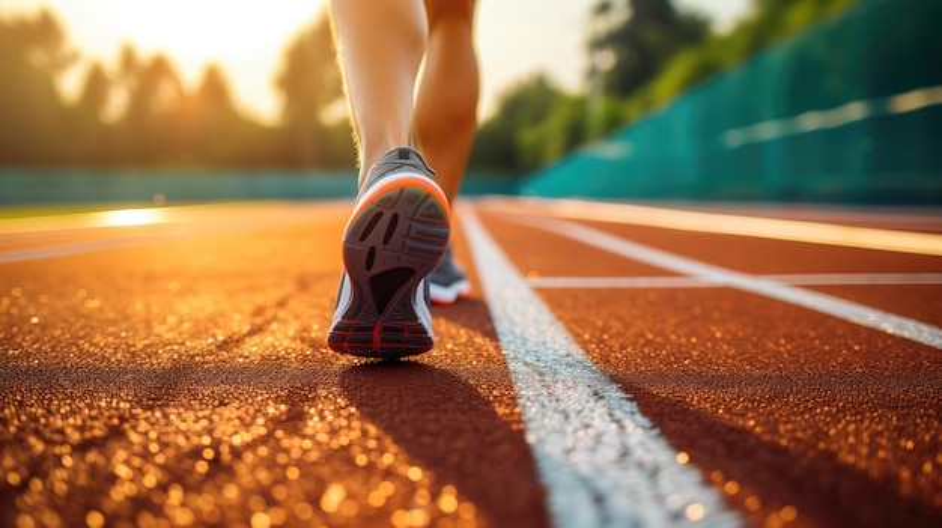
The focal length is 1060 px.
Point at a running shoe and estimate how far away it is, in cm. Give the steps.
Pixel: (390, 260)
Edges: (373, 357), (411, 149)
Size in the image = sqrt((411 - 373)^2 + (357 - 149)^2) = 211 px
True size: about 21.0 cm
Distance = focal length * true size / size in the image = 1060 * 21.0 / 211 = 105.5 cm
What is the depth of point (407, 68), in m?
1.10
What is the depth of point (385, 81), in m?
1.09
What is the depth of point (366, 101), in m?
1.09
